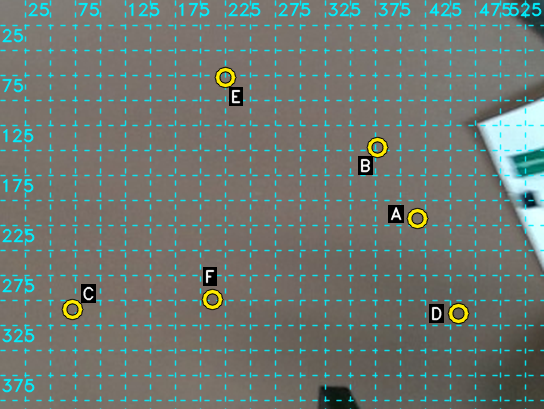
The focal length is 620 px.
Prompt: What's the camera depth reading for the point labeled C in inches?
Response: 23.4

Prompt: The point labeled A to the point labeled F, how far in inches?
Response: 8.2

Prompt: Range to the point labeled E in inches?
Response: 21.7

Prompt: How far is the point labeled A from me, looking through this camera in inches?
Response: 23.8

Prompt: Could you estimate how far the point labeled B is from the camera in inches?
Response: 22.9

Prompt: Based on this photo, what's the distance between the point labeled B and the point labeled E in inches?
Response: 6.0

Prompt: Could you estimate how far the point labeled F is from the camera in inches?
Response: 23.8

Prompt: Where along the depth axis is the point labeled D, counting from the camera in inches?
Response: 24.9

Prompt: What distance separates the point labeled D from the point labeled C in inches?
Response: 14.8

